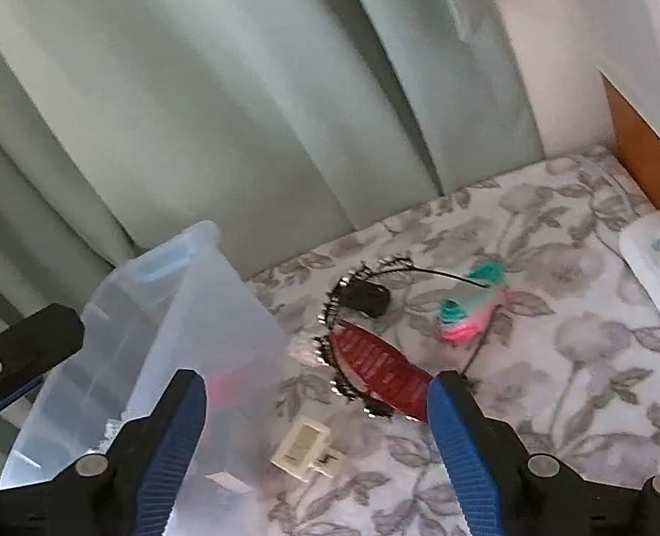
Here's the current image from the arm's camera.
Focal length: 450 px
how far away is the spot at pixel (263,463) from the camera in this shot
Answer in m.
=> About 0.390 meters.
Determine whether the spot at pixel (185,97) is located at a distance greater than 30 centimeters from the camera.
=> yes
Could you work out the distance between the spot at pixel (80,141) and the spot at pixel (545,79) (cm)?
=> ~51.3 centimeters
